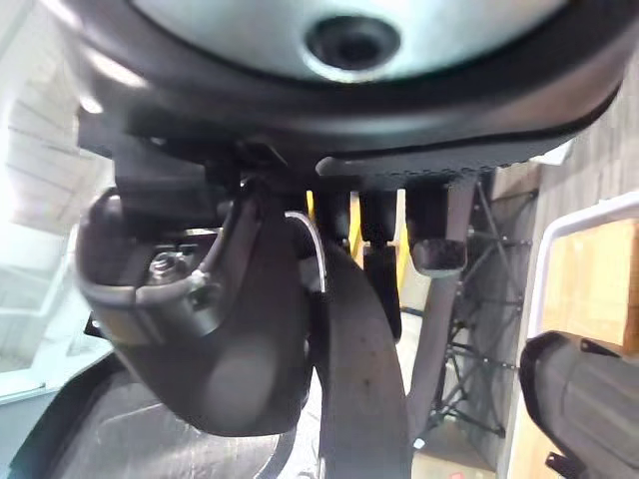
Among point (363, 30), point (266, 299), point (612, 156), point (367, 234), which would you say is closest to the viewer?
point (363, 30)

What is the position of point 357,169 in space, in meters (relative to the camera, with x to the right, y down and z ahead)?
(0.007, -0.017, 0.066)

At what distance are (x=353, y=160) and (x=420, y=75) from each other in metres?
0.020

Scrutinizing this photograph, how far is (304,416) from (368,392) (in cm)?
2.0

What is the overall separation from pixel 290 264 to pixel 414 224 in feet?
0.223

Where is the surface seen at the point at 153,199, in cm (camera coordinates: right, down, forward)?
(-3.1, -0.8, 5.5)

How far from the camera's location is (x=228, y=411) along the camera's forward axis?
62 millimetres

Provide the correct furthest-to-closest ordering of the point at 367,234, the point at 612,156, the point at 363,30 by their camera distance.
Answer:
the point at 612,156 > the point at 367,234 > the point at 363,30

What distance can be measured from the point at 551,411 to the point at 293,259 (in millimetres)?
391

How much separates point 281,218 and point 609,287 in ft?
1.350

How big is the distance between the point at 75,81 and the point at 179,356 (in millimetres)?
49

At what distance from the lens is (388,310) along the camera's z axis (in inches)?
4.92

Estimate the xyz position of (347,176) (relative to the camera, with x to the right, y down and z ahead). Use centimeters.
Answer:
(0.5, -1.6, 7.0)

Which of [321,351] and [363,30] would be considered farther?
[321,351]

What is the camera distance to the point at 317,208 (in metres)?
0.116

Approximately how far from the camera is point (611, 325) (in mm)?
308

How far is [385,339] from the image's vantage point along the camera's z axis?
0.265 ft

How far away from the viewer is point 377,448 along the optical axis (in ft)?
0.223

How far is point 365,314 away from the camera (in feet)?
0.272

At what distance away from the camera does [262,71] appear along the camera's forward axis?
47mm

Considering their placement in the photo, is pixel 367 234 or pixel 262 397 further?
pixel 367 234

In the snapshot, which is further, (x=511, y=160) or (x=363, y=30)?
(x=511, y=160)

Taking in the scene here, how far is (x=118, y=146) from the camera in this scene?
0.054m
